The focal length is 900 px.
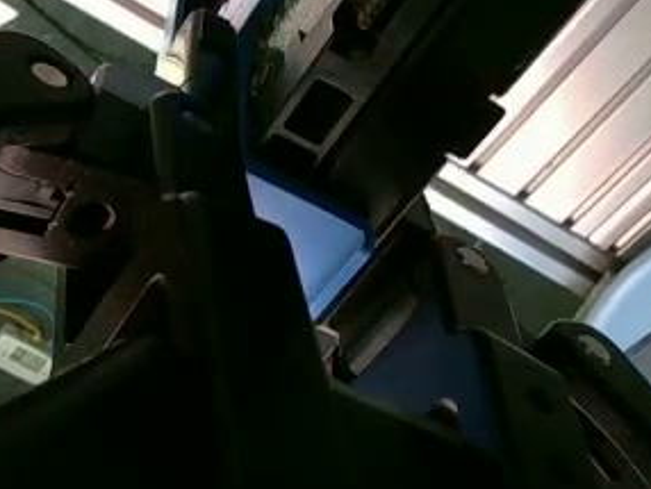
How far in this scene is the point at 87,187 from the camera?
107 mm

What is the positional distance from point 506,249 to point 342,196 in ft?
1.666

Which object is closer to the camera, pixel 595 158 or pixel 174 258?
pixel 174 258

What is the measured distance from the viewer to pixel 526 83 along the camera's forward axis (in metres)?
0.551

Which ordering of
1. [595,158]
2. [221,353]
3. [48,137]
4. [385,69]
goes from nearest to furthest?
[221,353]
[48,137]
[385,69]
[595,158]

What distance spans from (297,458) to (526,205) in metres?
0.548

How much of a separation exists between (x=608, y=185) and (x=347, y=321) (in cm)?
49.7

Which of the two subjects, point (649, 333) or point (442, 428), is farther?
point (649, 333)

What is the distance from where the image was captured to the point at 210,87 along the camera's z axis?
127 millimetres

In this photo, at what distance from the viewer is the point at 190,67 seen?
0.135m

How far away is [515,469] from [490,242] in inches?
21.14

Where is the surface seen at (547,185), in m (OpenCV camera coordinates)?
(0.141, -0.039, 0.598)

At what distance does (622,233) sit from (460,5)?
536 millimetres

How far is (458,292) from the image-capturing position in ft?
0.407

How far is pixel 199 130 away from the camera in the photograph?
0.113 meters

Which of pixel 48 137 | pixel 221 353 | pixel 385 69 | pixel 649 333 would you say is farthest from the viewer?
pixel 649 333

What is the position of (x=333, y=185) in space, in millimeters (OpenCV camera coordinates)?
(1, -9, 132)

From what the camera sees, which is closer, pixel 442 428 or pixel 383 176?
pixel 442 428

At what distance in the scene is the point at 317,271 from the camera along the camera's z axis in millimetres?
136

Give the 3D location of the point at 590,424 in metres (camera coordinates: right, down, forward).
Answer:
(0.034, 0.023, 0.124)

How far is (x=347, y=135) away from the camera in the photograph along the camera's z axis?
0.420 ft

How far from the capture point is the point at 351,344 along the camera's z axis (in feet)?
0.446
